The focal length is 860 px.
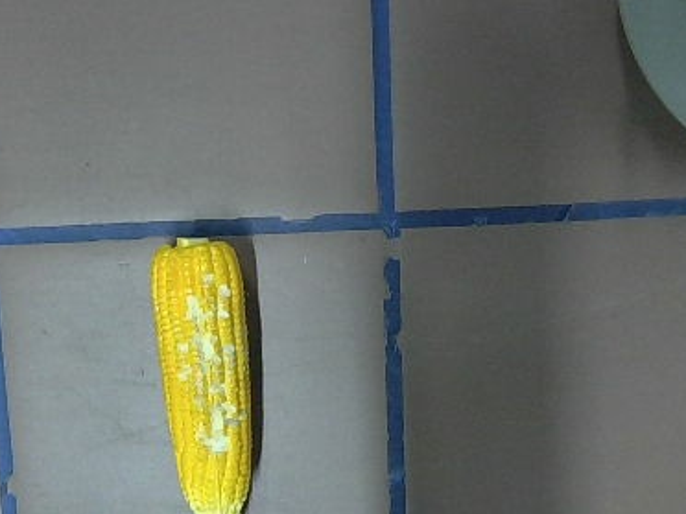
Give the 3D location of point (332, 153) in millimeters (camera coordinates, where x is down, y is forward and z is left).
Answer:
(-59, 493, 6)

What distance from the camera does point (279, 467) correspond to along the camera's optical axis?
510 mm

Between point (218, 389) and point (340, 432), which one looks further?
point (340, 432)

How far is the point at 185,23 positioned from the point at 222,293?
0.509 feet

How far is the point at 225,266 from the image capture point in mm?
460

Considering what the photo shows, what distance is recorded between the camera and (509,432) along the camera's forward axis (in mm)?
511

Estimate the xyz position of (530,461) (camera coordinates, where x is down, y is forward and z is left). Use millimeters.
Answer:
(123, 513, -112)

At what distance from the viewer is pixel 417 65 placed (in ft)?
1.606

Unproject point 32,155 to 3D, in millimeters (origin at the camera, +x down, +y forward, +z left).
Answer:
(-58, 489, 179)

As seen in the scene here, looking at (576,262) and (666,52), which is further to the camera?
(576,262)

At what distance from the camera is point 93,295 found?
497mm

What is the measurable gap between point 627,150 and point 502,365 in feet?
0.464

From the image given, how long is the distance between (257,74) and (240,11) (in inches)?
1.38

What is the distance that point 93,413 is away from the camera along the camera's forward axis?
504 millimetres

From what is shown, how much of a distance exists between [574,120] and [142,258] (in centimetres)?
25.9

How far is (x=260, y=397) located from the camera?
1.659 feet

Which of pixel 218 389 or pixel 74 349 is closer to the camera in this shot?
pixel 218 389

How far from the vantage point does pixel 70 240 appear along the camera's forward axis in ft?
1.621

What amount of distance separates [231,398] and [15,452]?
150 millimetres

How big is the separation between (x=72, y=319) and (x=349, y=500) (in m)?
0.199

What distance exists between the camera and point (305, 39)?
1.597 feet
